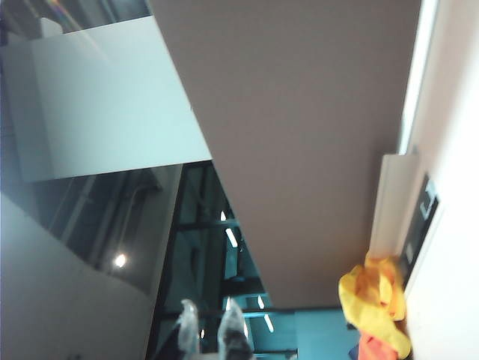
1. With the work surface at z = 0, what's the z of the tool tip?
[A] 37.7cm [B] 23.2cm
[B]
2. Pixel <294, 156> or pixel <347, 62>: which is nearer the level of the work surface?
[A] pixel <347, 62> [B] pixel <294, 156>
[A]
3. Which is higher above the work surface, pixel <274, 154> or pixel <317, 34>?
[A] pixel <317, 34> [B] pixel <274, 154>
[B]
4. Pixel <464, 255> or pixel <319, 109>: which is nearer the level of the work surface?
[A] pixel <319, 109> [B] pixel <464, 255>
[B]
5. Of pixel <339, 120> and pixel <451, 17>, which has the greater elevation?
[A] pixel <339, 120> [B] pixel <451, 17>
[A]
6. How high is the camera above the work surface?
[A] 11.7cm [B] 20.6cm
[B]
